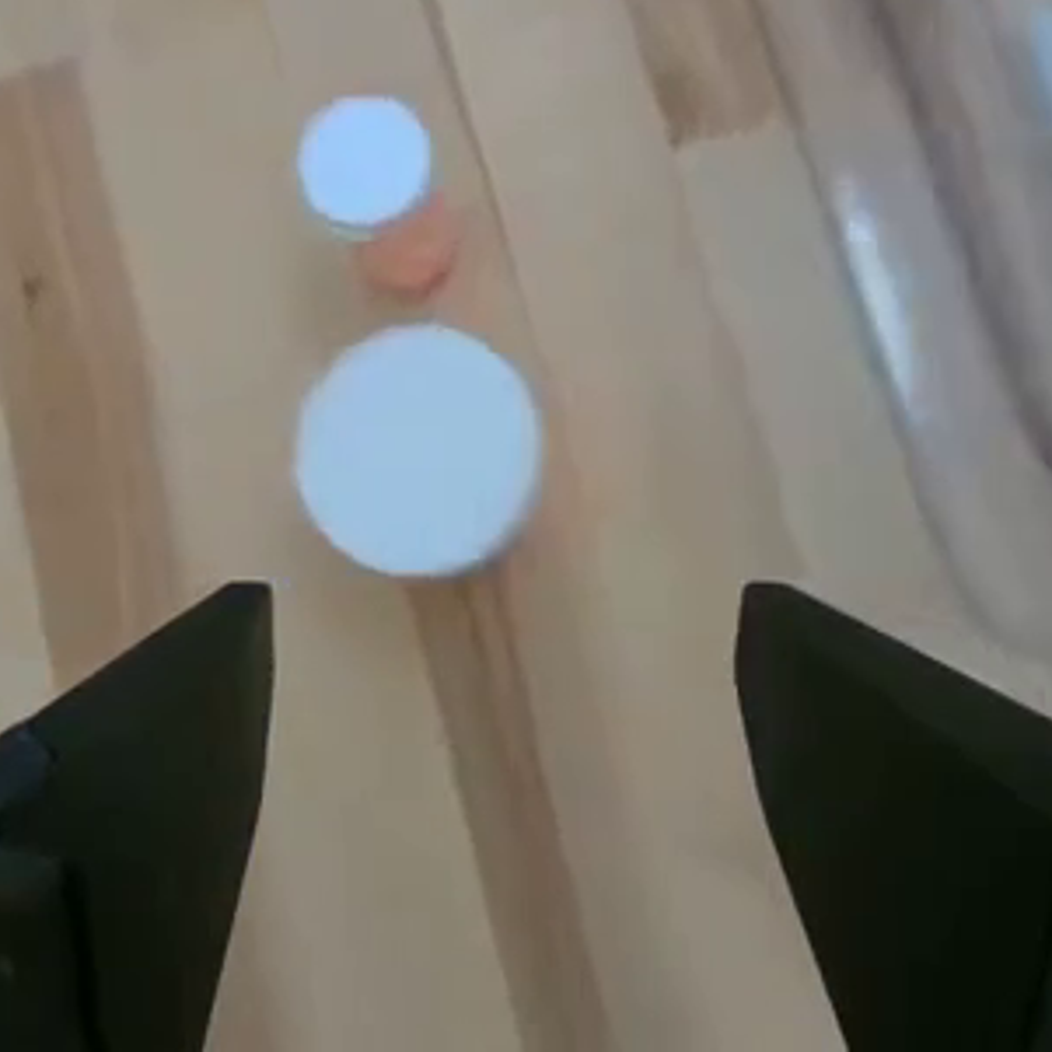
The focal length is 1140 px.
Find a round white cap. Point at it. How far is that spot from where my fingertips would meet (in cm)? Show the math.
Where the fingertips would meet: at (491, 622), depth ≈ 10.9 cm
Round white cap: at (361, 155), depth ≈ 22.2 cm
Ahead = object depth − fingertip depth = 22.2 − 10.9 = 11.3 cm
Right of the fingertips ≈ -1.4 cm
Down from the fingertips ≈ -7.2 cm
Total distance = √(ahead² + right² + down²) = √(11.3² + (-1.4)² + (-7.2)²) = 13.5 cm
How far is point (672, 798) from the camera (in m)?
0.254
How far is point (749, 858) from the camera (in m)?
0.250
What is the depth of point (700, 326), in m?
0.267
